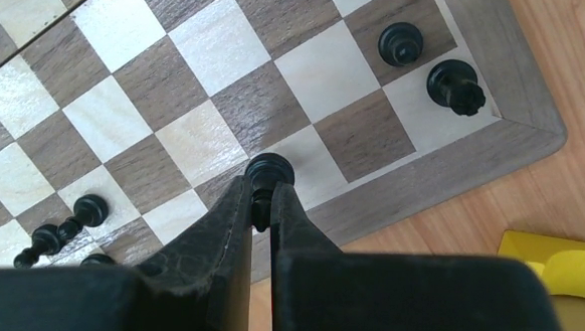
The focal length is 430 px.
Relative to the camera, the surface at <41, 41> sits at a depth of 7 in.
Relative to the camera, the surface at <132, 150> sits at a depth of 7 in.
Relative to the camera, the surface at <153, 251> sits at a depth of 8 in.
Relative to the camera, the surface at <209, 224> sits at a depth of 4 in.
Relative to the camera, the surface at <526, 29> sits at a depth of 7 in.
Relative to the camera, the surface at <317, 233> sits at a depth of 4 in.
